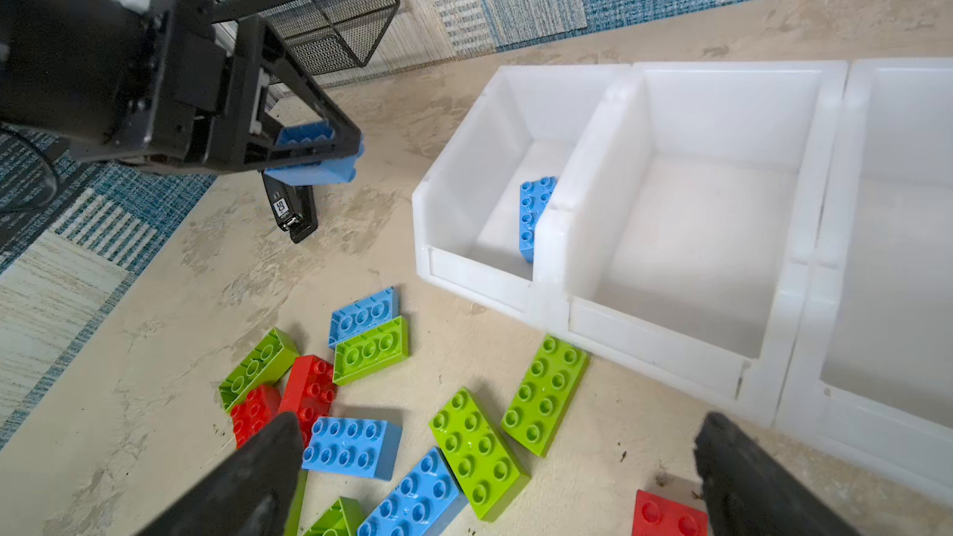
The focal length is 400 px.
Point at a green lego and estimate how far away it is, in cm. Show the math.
Position in the image: (485, 466)
Endpoints: (452, 470), (503, 437)
Span in the image = sqrt((503 - 452)^2 + (470 - 437)^2) = 61 px
Real span ≈ 3.5 cm
Depth = focal length * real span / span in the image = 400 * 3.5 / 61 = 23.0 cm
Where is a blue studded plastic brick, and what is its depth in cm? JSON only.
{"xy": [397, 533], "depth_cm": 23.0}
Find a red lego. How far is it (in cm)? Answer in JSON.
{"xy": [671, 527], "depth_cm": 18.7}
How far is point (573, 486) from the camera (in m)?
0.23
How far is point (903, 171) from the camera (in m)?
0.24
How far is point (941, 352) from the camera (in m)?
0.20
